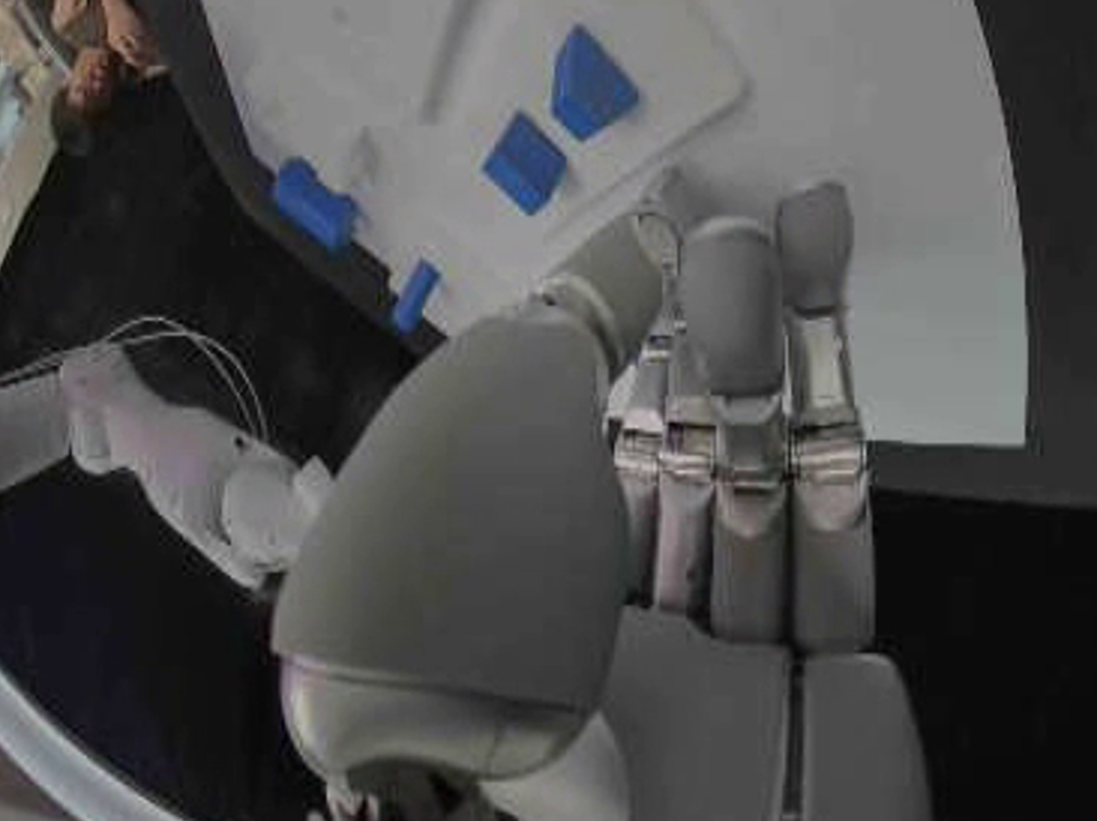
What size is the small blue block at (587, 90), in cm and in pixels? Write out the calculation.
Real size ≈ 1.8 cm
Endpoints: (558, 56), (612, 120)
Size in pixels = sqrt((612 - 558)^2 + (120 - 56)^2) = 84 px
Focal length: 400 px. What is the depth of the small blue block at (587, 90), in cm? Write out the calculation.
Distance from the camera = focal length * real size / size in pixels = 400 * 1.8 / 84 = 8.6 cm
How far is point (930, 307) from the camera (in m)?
0.101
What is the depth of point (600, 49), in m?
0.086
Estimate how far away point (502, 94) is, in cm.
11.3
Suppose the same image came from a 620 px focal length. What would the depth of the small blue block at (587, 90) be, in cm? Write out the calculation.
Distance from the camera = focal length * real size / size in pixels = 620 * 1.8 / 84 = 13.3 cm
